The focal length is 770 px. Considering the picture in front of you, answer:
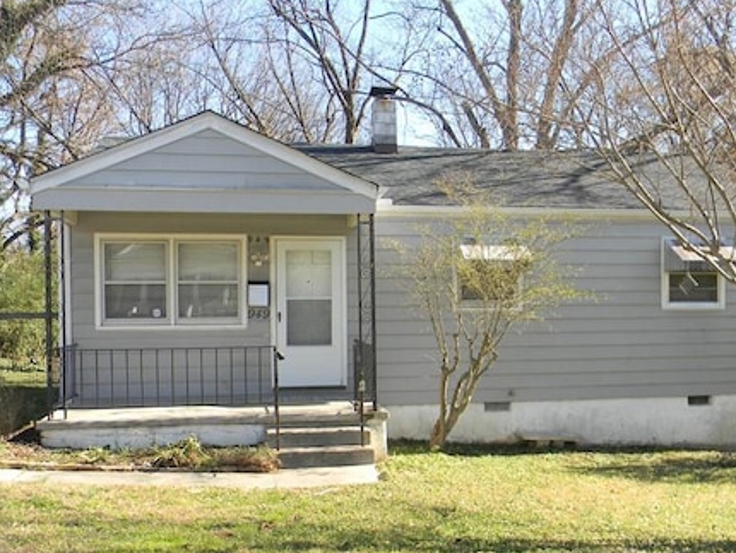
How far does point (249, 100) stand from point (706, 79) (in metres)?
19.9

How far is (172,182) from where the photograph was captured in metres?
9.23

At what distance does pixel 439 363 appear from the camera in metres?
10.5

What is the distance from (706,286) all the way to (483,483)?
5.60 m

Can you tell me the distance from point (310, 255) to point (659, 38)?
5.64m

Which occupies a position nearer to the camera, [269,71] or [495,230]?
[495,230]

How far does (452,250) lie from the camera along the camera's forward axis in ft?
31.0

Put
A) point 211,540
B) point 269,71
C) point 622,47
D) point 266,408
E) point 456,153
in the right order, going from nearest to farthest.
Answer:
point 211,540, point 622,47, point 266,408, point 456,153, point 269,71

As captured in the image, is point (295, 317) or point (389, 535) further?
point (295, 317)

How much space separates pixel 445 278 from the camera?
984cm

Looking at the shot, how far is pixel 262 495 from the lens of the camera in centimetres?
638

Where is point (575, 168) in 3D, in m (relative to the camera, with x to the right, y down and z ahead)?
(3.27, -1.69, 12.02)

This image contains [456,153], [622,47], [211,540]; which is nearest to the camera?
[211,540]

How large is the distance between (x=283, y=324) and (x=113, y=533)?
527 cm

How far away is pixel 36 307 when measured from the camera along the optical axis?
56.1 feet

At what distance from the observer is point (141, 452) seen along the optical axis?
8.00m

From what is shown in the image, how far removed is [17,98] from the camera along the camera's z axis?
19.4 m

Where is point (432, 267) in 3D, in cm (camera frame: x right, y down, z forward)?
(81, -10, 962)

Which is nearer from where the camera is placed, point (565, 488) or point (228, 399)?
point (565, 488)

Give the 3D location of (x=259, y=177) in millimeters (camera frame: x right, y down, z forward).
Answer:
(-1270, -1164, 9354)

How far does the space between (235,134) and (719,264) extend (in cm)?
575

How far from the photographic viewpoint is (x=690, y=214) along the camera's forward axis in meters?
10.4

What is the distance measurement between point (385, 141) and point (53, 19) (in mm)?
11392
